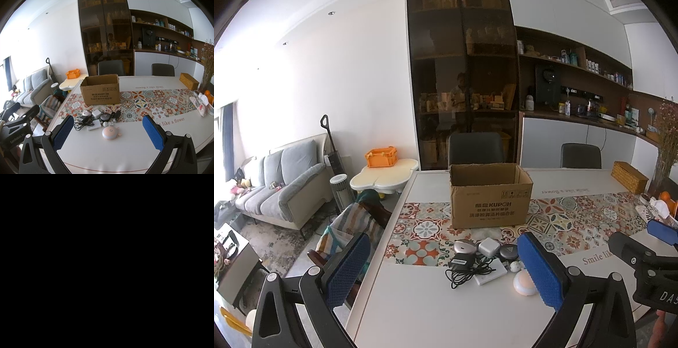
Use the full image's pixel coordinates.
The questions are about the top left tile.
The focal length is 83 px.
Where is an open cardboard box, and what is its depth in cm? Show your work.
Pixel: (100, 89)
Opposite edges: (81, 92), (119, 88)
Size in the image = √((119 − 81)² + (92 − 88)²) = 38 px
Physical size ≈ 23.6 cm
Depth = focal length × physical size / size in the image = 83 × 23.6 / 38 = 51.5 cm
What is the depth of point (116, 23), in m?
1.001
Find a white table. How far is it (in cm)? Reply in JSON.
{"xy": [120, 153], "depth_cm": 27.3}
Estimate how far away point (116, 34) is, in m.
1.231
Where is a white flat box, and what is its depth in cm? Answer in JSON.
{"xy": [94, 125], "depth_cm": 39.7}
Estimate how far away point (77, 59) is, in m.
1.704
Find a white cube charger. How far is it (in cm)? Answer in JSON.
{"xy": [96, 113], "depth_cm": 44.8}
